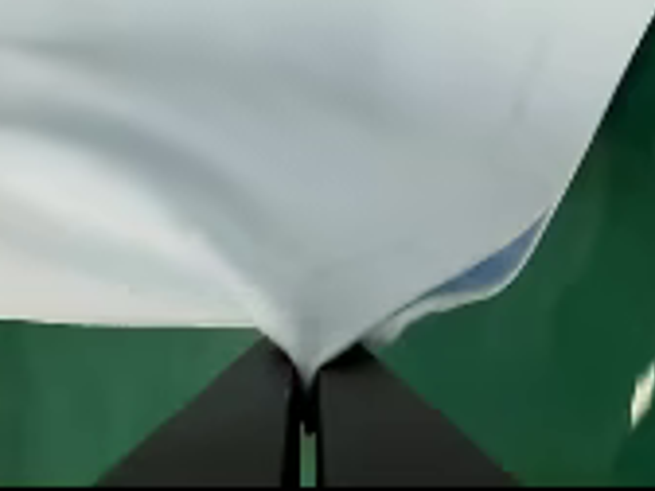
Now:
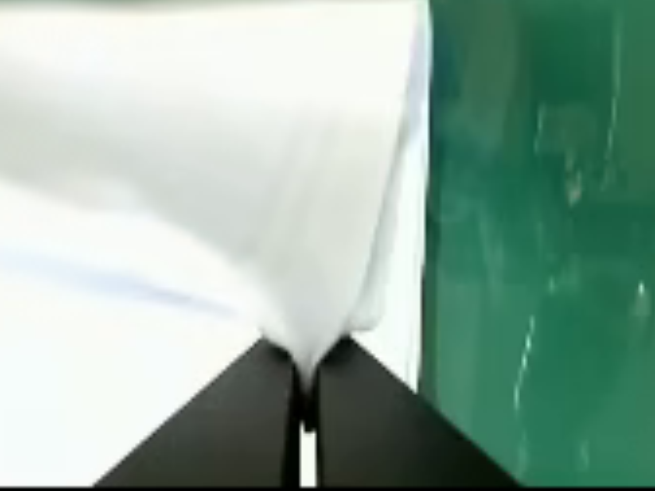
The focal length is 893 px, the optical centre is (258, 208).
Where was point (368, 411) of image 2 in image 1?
on the gripper
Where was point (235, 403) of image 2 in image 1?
on the gripper
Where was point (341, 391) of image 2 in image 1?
on the gripper
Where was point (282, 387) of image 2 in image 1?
on the gripper
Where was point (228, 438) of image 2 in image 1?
on the gripper
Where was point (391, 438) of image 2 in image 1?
on the gripper
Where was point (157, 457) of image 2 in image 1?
on the gripper
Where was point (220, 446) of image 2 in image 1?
on the gripper
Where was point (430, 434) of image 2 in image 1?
on the gripper
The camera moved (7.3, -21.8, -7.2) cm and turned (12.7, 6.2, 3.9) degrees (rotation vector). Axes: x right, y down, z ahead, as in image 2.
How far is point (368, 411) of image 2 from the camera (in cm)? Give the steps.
In image 1: it moves with the camera, so can't triangulate
Estimated depth ~ 12.3 cm
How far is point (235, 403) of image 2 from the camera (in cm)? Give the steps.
In image 1: it moves with the camera, so can't triangulate
Estimated depth ~ 12.6 cm
